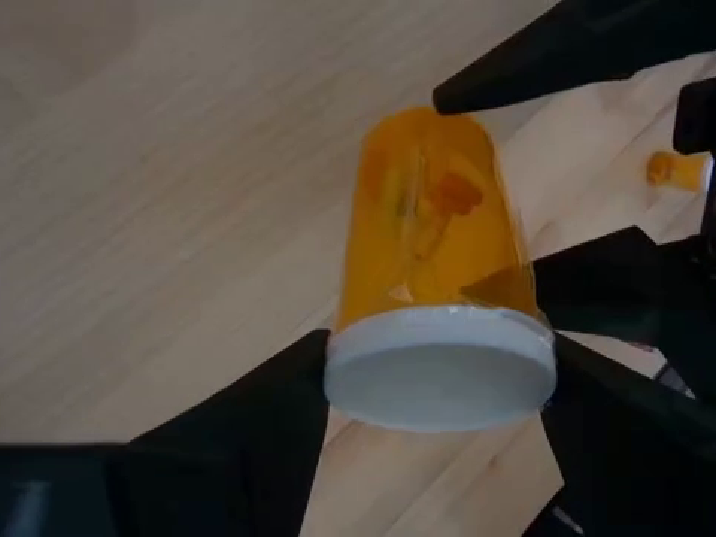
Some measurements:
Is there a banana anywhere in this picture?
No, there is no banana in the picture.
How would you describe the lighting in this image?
Dim, with dark shadows
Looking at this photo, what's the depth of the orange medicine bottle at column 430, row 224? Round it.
9 cm
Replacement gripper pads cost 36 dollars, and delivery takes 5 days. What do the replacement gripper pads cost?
36 dollars
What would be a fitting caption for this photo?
Dark gripper fingers surround a translucent container above a pale wooden surface.
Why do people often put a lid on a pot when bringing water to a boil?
A lid traps heat so the water boils sooner.
